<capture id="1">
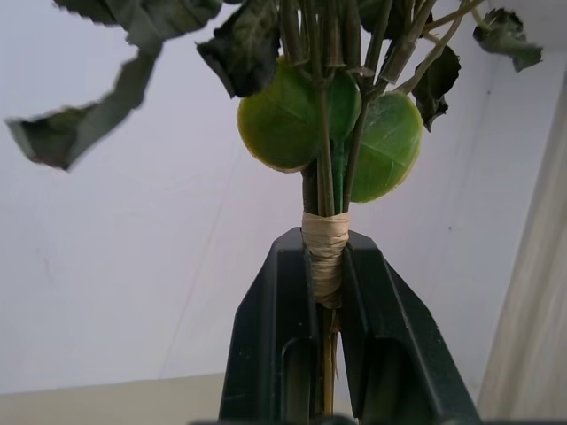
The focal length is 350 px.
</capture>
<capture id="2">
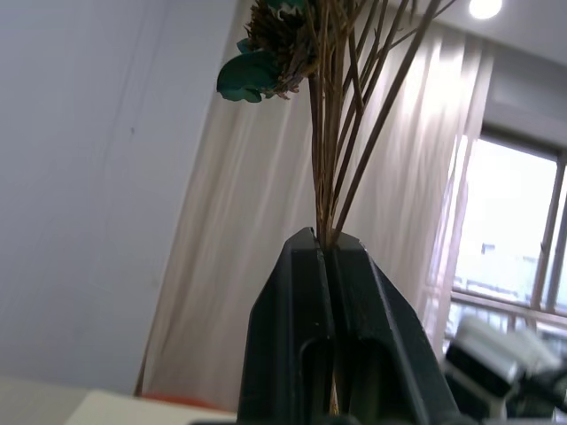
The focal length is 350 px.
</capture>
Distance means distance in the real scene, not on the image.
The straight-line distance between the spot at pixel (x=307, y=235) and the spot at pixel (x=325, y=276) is 1.6 centimeters.
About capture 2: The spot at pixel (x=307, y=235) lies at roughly 8.7 centimeters from the camera.
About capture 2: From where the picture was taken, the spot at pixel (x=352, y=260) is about 7.7 centimeters away.
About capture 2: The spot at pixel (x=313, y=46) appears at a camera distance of 9.5 centimeters.
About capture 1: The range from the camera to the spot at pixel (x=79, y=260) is 49.9 centimeters.
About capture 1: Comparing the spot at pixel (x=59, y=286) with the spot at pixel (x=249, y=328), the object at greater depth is the spot at pixel (x=59, y=286).
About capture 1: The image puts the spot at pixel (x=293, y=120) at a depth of 8.4 centimeters.
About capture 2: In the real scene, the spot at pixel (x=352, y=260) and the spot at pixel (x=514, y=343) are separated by 19.8 centimeters, point to point.
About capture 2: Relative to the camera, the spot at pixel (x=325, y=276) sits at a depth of 7.3 centimeters.
